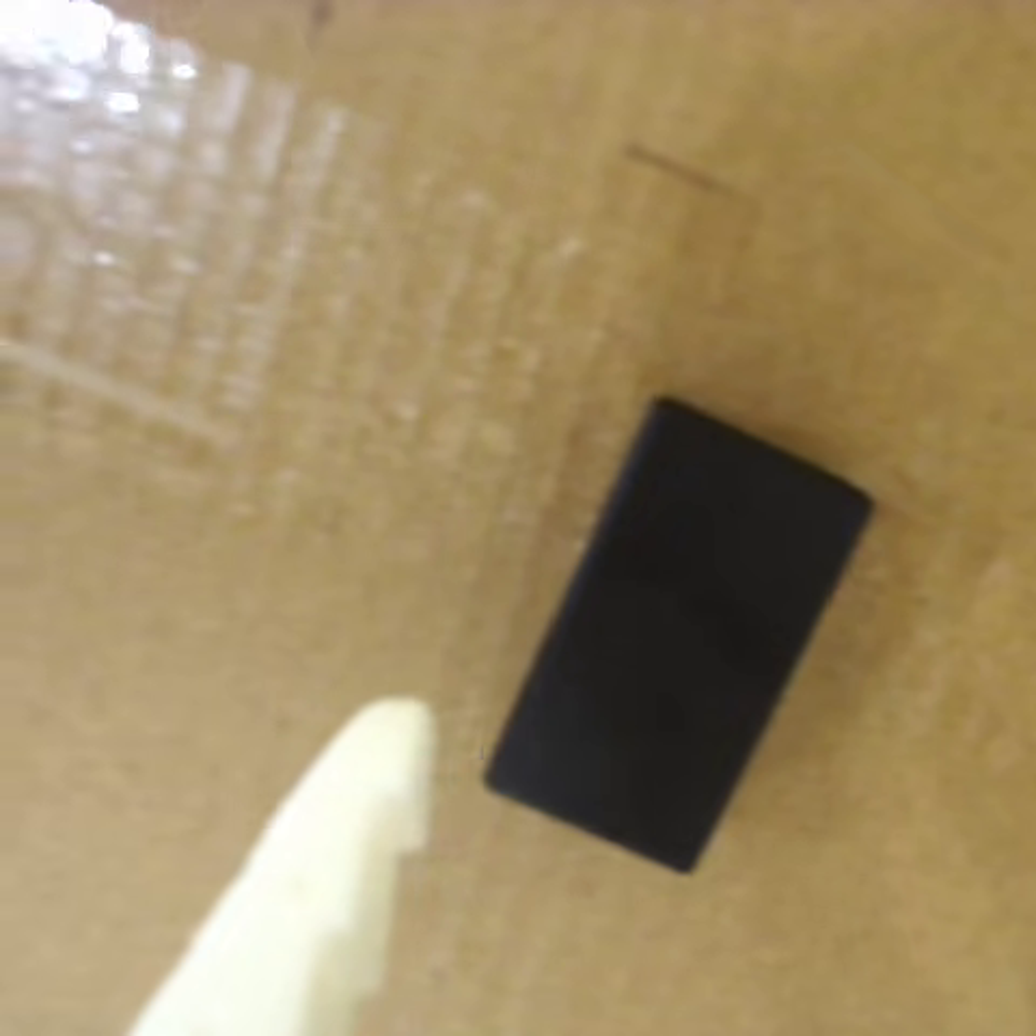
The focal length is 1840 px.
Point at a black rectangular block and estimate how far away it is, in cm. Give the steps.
Position in the image: (706, 577)
Opposite edges: (587, 830), (768, 446)
Size in pixels = sqrt((768 - 587)**2 + (830 - 446)**2) = 425 px
Real size ~ 3.8 cm
Distance = focal length * real size / size in pixels = 1840 * 3.8 / 425 = 16.5 cm
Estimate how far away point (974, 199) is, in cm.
17.4
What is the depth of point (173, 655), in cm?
17.7
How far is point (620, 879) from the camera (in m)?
0.185
